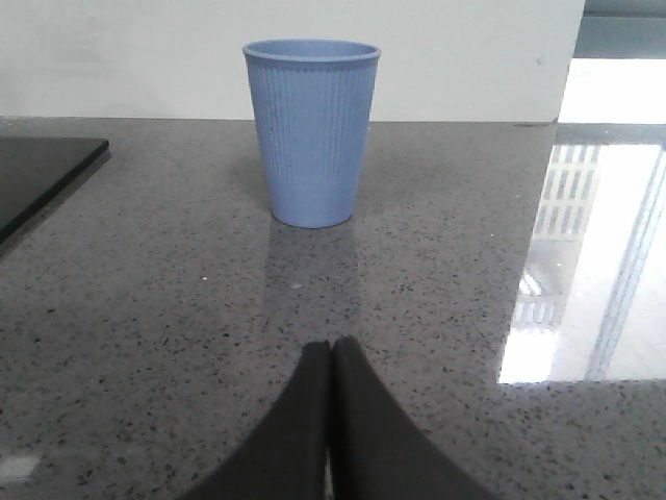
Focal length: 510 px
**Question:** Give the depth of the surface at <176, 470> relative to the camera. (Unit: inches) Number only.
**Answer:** 6.8

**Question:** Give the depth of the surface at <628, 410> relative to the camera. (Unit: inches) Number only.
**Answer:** 8.0

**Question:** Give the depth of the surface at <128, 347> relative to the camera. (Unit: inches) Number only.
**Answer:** 8.9

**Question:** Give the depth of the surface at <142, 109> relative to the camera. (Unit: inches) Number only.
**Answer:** 21.9

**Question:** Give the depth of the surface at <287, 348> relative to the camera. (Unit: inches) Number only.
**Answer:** 9.0

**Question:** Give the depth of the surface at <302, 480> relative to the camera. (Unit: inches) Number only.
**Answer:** 2.5

